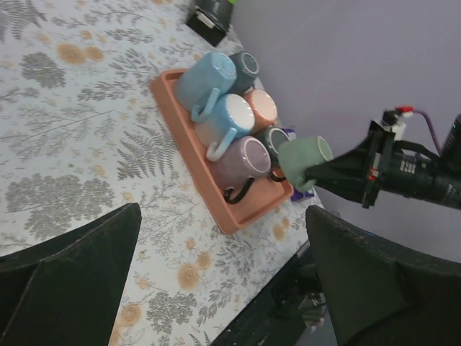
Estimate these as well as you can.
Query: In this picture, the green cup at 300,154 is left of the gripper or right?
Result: right
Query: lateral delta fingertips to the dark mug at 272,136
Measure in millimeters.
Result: 96mm right
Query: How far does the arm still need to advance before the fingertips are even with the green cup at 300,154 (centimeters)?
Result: 21.9cm
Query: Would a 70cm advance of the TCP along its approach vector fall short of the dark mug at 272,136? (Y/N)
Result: N
